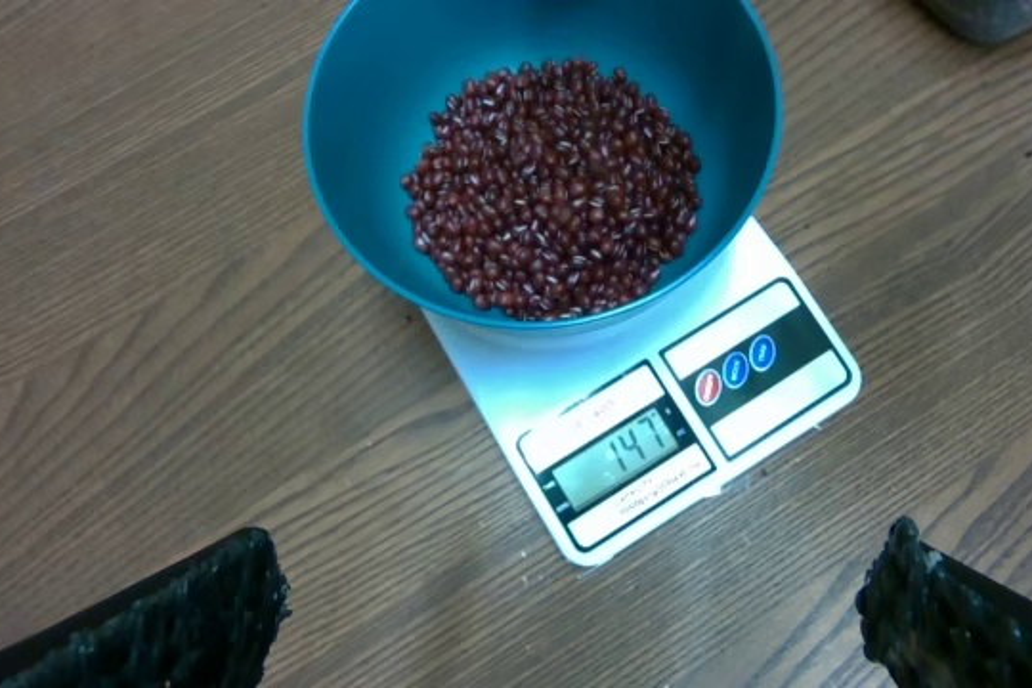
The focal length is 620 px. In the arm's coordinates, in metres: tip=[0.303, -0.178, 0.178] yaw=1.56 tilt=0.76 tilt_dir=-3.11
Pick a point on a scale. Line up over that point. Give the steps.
Scale: pixel (784, 354)
Going straight down, the gripper lands at: (599, 547)
Gap right in the image ≈ 0.081 m
Gap up in the image ≈ 0.081 m
Image right, in the arm's axes = (cos(yaw), sin(yaw)) = (cos(1.56), sin(1.56)) = (0.011, 1.000)
Image up, in the arm's axes = (-sin(yaw), cos(yaw)) = (-1.000, 0.011)
Move = gap right × image right + gap up × image up = 0.081 × (0.011, 1.000) + 0.081 × (-1.000, 0.011) = (-0.080, 0.082) m
Target = tip + move = (0.303, -0.178) + (-0.080, 0.082) = (0.223, -0.096) m
Length of the move = √((-0.080)² + 0.082²) = 0.115 m
Lined up before the move (within 0.02 m)? 0.115 ≥ 0.02, so no
